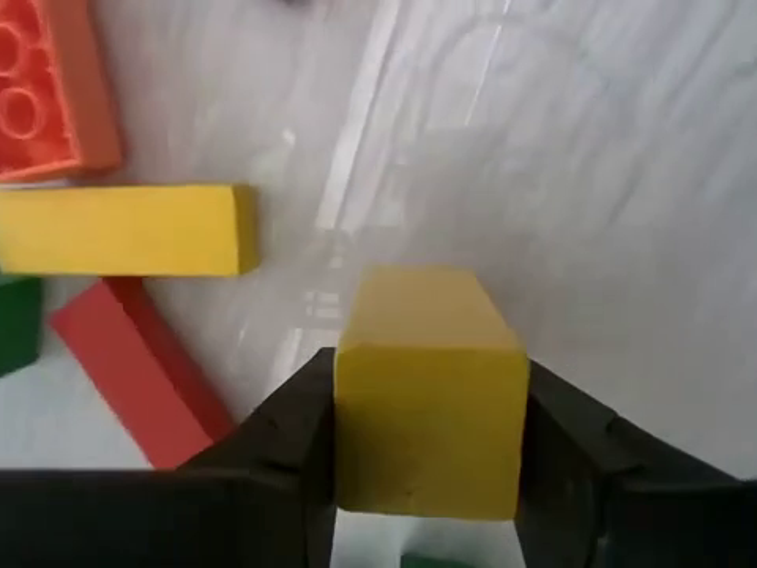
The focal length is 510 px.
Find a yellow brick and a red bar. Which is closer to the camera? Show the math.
Yellow brick: at (432, 363), depth ≈ 7.6 cm
Red bar: at (149, 379), depth ≈ 15.3 cm
Depths: 7.6 < 15.3
Closer to the camera: yellow brick
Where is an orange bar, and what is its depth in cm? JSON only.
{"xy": [22, 54], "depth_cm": 13.0}
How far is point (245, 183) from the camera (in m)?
0.151
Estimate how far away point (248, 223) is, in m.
0.146
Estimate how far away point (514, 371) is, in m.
0.076
